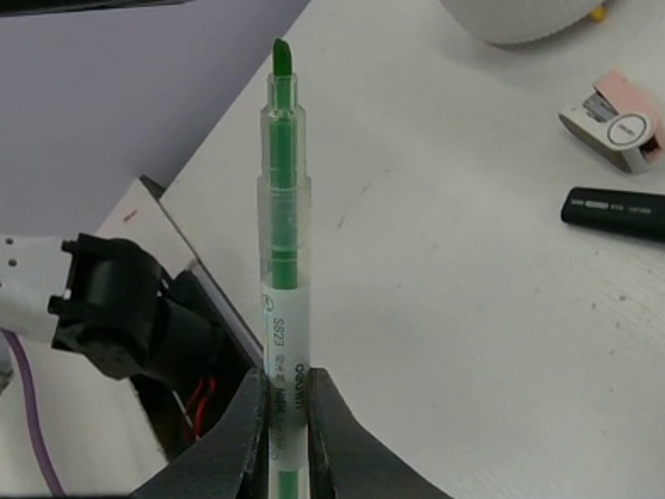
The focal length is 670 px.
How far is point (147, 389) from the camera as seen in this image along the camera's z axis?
1.942ft

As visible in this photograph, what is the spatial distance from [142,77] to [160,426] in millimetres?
378

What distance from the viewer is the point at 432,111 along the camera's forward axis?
1.753 feet

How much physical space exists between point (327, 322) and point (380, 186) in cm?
11.6

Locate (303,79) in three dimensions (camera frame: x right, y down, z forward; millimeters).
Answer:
(-29, -166, 667)

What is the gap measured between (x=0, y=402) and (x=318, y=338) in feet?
1.543

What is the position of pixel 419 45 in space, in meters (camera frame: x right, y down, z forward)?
(0.073, -0.172, 0.581)

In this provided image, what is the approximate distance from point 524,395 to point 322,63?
0.400m

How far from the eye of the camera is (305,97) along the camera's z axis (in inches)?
25.74

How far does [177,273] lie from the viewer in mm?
644

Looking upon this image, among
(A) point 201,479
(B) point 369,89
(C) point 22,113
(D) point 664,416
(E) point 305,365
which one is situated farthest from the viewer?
(C) point 22,113

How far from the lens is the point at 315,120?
2.060ft

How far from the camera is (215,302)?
588 mm

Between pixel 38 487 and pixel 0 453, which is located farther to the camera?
pixel 0 453

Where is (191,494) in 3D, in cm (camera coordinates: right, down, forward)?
(-1.7, 3.0, 8.0)

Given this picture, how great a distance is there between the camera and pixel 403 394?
0.434 m

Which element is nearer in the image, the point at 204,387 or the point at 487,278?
the point at 487,278

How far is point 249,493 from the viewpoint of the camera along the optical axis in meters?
0.083

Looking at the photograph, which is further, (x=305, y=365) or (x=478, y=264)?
(x=478, y=264)

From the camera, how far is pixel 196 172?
71.9 centimetres

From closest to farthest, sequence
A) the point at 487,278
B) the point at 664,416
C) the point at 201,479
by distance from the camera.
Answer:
1. the point at 201,479
2. the point at 664,416
3. the point at 487,278

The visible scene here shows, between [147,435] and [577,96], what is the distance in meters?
0.430

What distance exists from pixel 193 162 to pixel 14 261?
31.3 centimetres
